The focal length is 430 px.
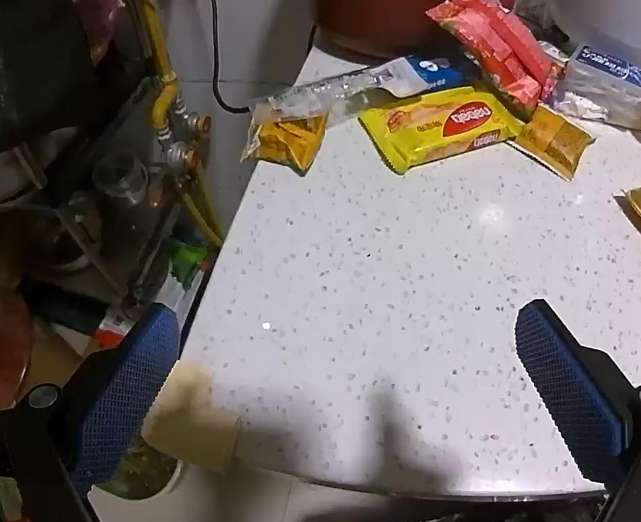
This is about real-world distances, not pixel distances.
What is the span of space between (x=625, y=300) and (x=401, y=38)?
1.012 ft

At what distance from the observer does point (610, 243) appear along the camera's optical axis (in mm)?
270

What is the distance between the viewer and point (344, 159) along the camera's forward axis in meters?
0.341

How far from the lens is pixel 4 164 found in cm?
53.6

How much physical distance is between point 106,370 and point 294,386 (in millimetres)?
174

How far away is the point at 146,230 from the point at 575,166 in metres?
0.796

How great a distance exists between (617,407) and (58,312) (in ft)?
4.405

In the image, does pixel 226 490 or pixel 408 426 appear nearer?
pixel 408 426

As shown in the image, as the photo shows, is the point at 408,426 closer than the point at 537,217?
Yes

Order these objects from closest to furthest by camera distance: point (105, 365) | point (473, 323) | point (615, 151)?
point (105, 365) < point (473, 323) < point (615, 151)

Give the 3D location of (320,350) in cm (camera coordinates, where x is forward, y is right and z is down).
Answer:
(25.6, 0.0, 5.3)

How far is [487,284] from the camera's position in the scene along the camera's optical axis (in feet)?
0.877

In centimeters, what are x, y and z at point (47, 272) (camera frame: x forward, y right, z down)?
(82.4, -60.0, 4.8)

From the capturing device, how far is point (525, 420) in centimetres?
21.6

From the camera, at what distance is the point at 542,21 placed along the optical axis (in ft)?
1.397

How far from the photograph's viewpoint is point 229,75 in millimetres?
708

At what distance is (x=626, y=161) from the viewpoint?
1.016 feet

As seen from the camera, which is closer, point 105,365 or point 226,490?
point 105,365

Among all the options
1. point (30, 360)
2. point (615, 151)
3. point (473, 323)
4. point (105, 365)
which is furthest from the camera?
point (30, 360)

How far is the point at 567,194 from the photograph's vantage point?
29.9 centimetres

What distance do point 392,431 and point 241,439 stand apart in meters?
0.083

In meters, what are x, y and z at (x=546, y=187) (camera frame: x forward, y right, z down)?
(0.304, 0.176, -0.053)

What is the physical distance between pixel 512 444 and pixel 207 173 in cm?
85.4
